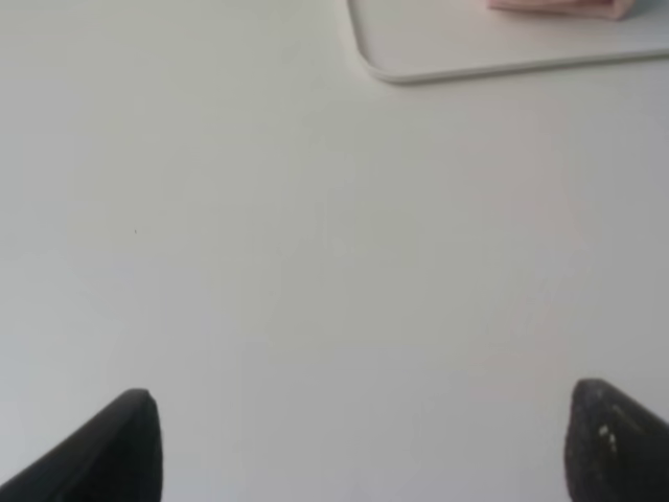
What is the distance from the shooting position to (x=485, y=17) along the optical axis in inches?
20.67

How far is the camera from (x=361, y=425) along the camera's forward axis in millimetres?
366

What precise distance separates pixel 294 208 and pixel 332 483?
0.18 m

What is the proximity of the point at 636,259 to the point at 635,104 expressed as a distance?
0.460ft

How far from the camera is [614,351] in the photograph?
39.7 centimetres

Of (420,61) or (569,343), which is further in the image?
(420,61)

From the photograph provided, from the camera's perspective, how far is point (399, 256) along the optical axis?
41.9cm

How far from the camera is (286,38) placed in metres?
0.50

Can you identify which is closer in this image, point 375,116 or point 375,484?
point 375,484

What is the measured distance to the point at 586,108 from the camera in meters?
0.49

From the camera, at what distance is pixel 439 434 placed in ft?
1.20

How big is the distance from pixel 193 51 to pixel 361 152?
0.15 m

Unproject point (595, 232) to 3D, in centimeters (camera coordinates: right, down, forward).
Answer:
(17.9, -1.1, 43.8)

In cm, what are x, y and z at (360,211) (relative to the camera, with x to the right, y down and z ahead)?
(1.8, -2.6, 43.3)

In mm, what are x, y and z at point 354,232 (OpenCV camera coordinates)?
(14, -11, 426)

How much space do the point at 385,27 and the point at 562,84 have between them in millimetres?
146

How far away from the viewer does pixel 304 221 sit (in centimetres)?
42.7

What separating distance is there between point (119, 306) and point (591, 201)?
0.33 m

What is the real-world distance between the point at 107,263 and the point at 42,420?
0.331 ft

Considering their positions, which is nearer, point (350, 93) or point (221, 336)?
point (221, 336)

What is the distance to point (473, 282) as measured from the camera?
16.28 inches
